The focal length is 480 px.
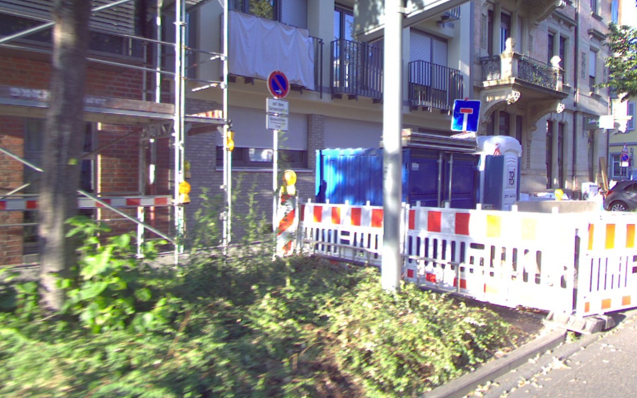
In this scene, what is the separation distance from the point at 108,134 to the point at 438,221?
5.98m

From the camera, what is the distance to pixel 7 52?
7.41 metres

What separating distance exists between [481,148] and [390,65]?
5498 mm

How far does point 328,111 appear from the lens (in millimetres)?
11804

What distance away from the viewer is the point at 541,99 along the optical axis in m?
18.3

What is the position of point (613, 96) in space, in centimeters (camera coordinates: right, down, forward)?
(1538, -512, 2432)

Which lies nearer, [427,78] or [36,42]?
[36,42]

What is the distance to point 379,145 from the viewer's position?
7093 mm

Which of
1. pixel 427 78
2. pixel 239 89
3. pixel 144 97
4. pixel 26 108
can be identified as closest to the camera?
pixel 26 108

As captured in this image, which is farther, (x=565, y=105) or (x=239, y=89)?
(x=565, y=105)

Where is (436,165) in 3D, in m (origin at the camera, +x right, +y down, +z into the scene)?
(1.77, -0.49, 7.15)

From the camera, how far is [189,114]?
8.57 metres

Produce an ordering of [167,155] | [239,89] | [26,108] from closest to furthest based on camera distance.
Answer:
[26,108] < [167,155] < [239,89]

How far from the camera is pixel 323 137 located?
11751 millimetres

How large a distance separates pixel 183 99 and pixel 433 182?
4.89 m

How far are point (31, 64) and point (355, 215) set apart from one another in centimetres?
567

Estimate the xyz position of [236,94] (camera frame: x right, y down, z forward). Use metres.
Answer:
(-1.73, -2.14, 10.15)

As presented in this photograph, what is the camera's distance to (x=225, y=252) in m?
8.13

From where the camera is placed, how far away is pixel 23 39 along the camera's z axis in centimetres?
683

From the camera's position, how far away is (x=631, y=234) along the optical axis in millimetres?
5257

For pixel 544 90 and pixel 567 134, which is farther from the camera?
pixel 567 134

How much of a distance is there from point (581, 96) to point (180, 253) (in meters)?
20.2

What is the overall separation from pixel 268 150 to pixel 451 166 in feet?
20.3
